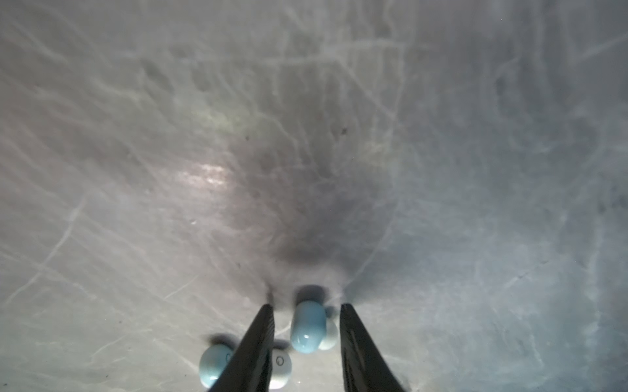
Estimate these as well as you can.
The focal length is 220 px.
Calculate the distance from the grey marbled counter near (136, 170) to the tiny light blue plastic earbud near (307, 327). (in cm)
about 8.0 cm
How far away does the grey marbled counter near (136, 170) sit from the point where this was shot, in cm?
about 6.3 cm
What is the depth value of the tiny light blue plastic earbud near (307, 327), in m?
about 0.090 m
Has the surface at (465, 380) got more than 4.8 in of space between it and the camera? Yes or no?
yes
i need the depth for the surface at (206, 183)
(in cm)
about 6.6 cm
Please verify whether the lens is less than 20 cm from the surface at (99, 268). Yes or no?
yes
